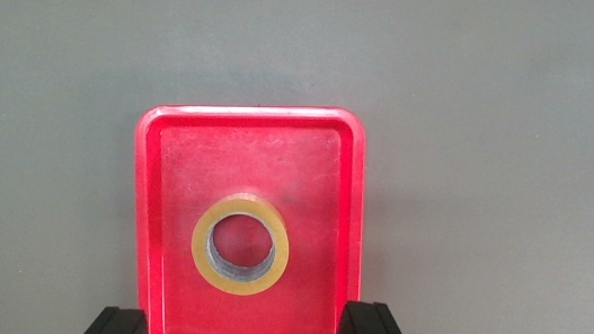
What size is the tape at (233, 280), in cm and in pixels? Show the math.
Actual size ≈ 11.1 cm
Edges: (207, 211), (276, 280)
Size in the image = √((276 − 207)² + (280 − 211)²) = 98 px
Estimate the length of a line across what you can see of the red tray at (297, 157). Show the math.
Actual size ≈ 26.1 cm
Edges: (137, 242), (359, 245)
Size in the image = √((359 − 137)² + (245 − 242)²) = 222 px
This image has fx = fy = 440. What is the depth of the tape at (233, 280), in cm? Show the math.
Distance from the camera = focal length × actual size / size in the image = 440 × 11.1 / 98 = 49.8 cm
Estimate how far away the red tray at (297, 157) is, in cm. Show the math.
Distance from the camera = focal length × actual size / size in the image = 440 × 26.1 / 222 = 51.7 cm
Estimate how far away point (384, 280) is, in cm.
54.7
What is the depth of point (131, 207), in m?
0.539
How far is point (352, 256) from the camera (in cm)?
51.5
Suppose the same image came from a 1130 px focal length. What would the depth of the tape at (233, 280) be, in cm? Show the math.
Distance from the camera = focal length × actual size / size in the image = 1130 × 11.1 / 98 = 128.0 cm
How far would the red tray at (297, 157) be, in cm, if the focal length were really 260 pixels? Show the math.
Distance from the camera = focal length × actual size / size in the image = 260 × 26.1 / 222 = 30.6 cm
